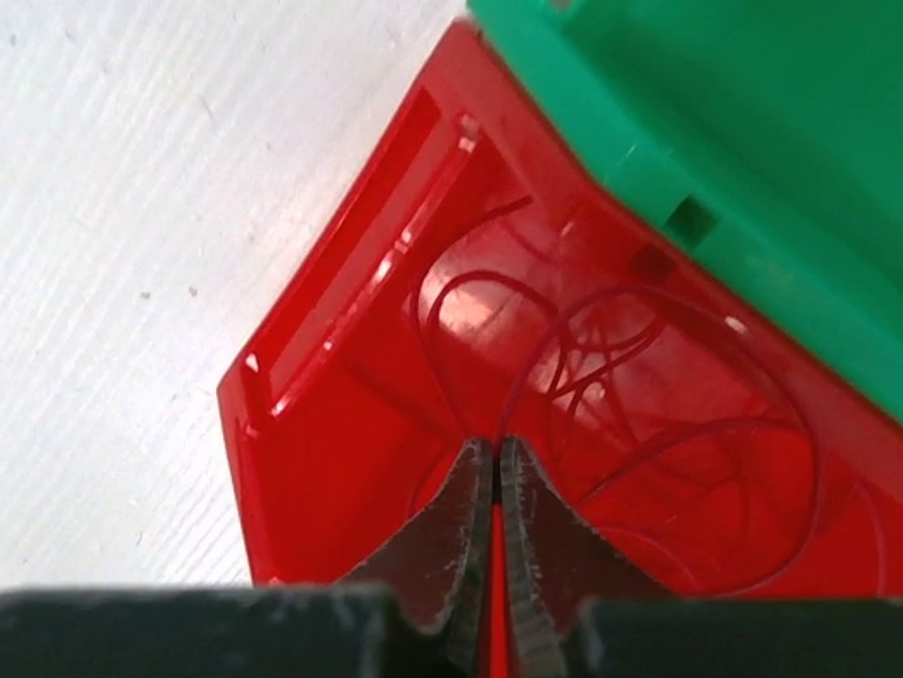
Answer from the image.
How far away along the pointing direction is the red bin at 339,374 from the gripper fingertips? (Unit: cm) 3.6
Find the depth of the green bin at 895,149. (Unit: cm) 17.7
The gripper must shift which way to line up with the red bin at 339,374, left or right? left
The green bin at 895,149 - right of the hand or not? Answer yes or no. yes
